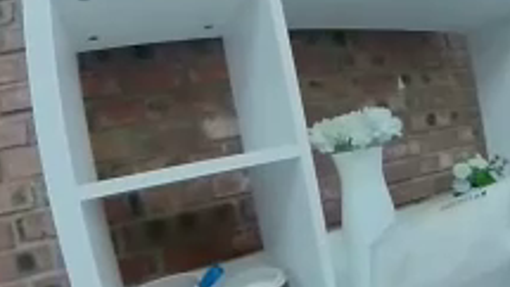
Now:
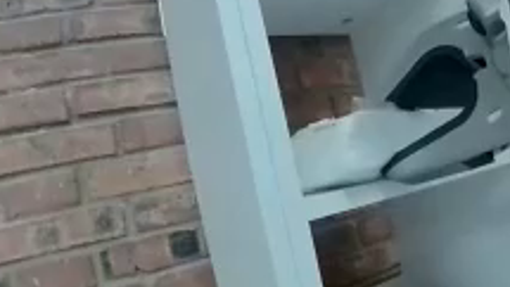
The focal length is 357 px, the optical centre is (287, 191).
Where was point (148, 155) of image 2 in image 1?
hidden
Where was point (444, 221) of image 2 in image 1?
[275, 204]
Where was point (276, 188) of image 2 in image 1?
[59, 178]
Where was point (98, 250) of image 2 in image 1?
[14, 218]
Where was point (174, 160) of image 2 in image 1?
hidden
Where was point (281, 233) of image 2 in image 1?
[62, 208]
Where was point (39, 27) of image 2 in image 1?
out of view
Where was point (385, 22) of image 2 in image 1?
[235, 29]
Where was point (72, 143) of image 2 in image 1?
out of view
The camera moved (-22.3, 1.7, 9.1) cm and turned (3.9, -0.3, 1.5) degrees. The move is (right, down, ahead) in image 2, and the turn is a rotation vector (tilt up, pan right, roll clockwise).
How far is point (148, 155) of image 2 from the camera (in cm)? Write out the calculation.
In image 1: hidden, so can't triangulate
Depth ~ 49.5 cm
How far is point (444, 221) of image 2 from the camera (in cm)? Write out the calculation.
In image 1: (275, 204)
Lens distortion: too large to triangulate
Depth ~ 45.3 cm
